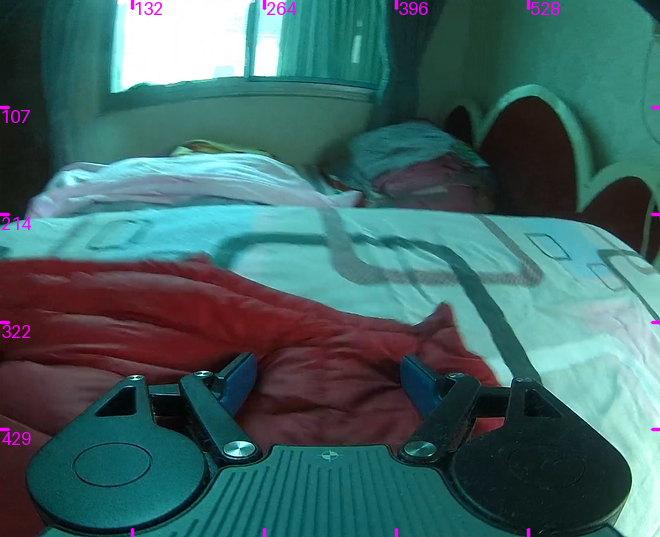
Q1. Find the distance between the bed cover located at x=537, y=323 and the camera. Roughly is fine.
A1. 9 inches

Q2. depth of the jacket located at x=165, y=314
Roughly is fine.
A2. 5 inches

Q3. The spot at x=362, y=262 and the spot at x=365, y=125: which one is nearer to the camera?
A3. the spot at x=362, y=262

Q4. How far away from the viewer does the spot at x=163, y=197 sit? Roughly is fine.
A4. 16 inches

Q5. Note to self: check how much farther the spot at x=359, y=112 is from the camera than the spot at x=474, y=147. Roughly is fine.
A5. 8 inches

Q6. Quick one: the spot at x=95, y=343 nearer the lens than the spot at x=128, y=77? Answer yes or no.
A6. yes

